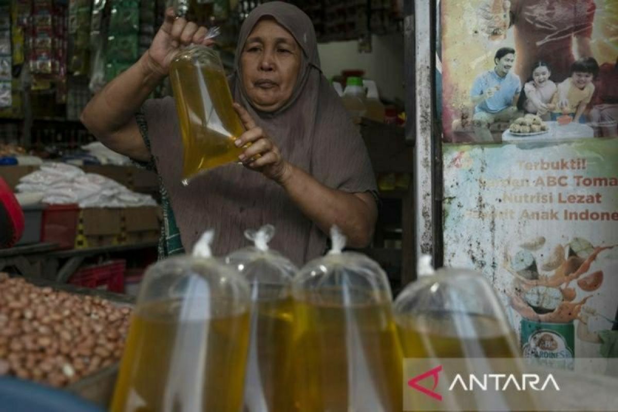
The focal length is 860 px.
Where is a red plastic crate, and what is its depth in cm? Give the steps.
Location: (102, 276)
Endpoints: (68, 279), (123, 274)
Size in pixels = sqrt((123 - 68)**2 + (279 - 274)**2) = 55 px
Real size ~ 19.2 cm
Distance from the camera = focal length * real size / size in pixels = 860 * 19.2 / 55 = 300.2 cm
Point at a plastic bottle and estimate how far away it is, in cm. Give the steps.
Location: (355, 98)
Endpoints: (352, 77), (357, 123)
Size in pixels = sqrt((357 - 352)**2 + (123 - 77)**2) = 46 px
Real size ~ 14.1 cm
Distance from the camera = focal length * real size / size in pixels = 860 * 14.1 / 46 = 263.6 cm
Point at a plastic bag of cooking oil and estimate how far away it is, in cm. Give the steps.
Location: (204, 110)
Endpoints: (194, 44), (211, 168)
Size in pixels = sqrt((211 - 194)**2 + (168 - 44)**2) = 125 px
Real size ~ 22.2 cm
Distance from the camera = focal length * real size / size in pixels = 860 * 22.2 / 125 = 152.7 cm
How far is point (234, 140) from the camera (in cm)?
150.3
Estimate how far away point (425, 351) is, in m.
1.117
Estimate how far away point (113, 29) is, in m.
2.957
